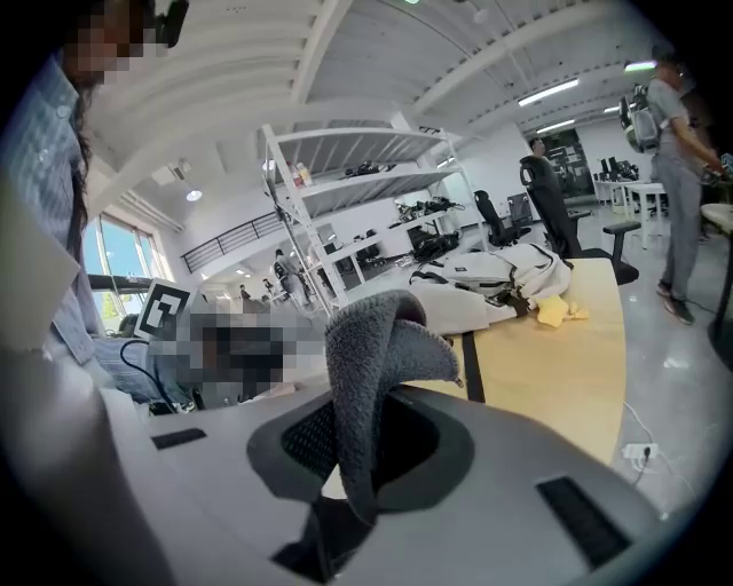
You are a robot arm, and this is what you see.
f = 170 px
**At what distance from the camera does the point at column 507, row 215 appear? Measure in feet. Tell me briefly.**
Close to 12.9 feet.

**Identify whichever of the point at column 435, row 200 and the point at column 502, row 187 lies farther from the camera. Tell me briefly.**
Looks like the point at column 502, row 187.

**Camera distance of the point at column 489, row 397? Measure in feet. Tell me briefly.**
Somewhere near 0.7 feet.

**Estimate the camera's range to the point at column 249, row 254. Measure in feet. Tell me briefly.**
About 17.0 feet from the camera.

